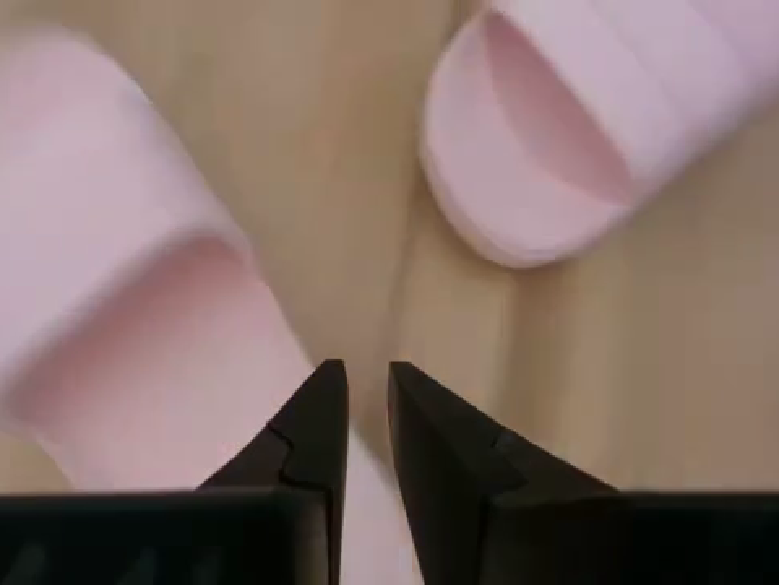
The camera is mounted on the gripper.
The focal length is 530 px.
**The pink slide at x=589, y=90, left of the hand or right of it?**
Right

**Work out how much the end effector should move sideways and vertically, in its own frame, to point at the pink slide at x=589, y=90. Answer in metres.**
0.083m right, 0.061m up

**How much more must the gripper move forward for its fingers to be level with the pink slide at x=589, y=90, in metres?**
0.102m

